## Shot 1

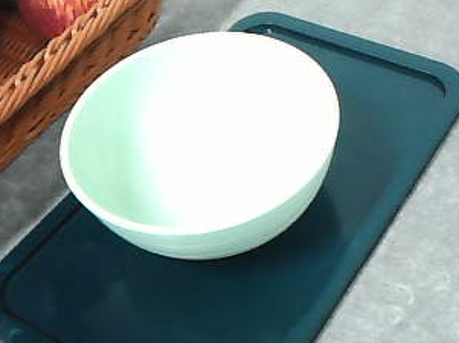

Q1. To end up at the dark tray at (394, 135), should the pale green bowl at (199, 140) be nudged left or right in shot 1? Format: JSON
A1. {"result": "right"}

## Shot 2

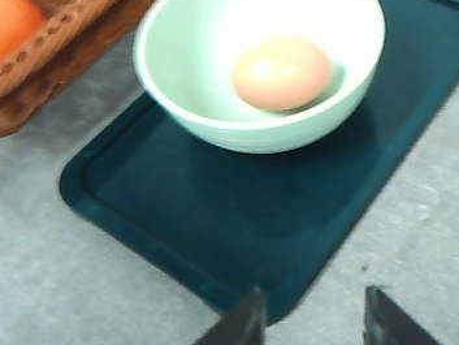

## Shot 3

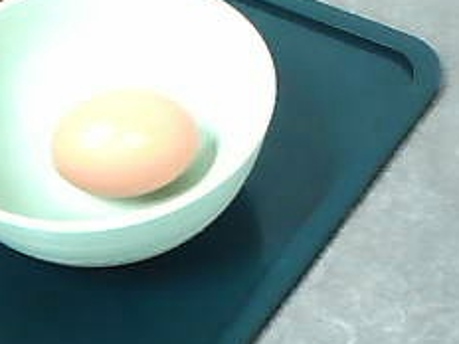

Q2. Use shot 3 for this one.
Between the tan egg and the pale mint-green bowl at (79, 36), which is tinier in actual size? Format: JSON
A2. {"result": "tan egg"}

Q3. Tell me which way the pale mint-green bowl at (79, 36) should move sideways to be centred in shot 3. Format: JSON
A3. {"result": "right"}

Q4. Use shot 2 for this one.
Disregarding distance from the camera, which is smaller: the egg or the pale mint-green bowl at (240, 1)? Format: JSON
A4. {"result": "egg"}

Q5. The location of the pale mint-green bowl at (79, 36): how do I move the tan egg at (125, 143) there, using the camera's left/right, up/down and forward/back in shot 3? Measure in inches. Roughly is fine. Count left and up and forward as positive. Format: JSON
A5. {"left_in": 1, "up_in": 2, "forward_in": 1}

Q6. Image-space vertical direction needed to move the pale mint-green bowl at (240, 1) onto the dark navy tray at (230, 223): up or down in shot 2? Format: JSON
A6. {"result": "down"}

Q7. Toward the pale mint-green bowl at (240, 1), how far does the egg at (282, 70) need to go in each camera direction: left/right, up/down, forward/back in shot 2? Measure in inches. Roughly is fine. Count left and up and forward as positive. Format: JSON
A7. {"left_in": 1, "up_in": 2, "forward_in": 1}

